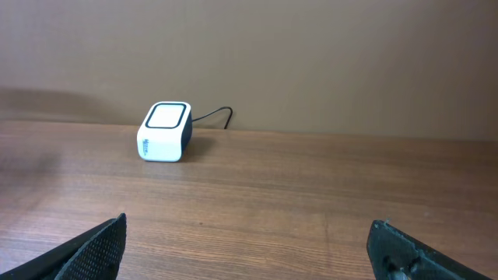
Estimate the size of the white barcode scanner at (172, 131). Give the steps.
Physical span ≈ 10.4 cm
Endpoints: (138, 131), (191, 131)
Span in pixels = 191 − 138 = 53 px
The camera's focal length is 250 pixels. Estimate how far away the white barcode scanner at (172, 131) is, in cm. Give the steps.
Distance = focal length × physical span / span in pixels = 250 × 10.4 / 53 = 49.1 cm
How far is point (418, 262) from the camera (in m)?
0.068
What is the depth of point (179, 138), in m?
0.480
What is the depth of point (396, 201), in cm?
38.8
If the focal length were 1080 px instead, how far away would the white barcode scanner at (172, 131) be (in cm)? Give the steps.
Distance = focal length × physical span / span in pixels = 1080 × 10.4 / 53 = 211.9 cm
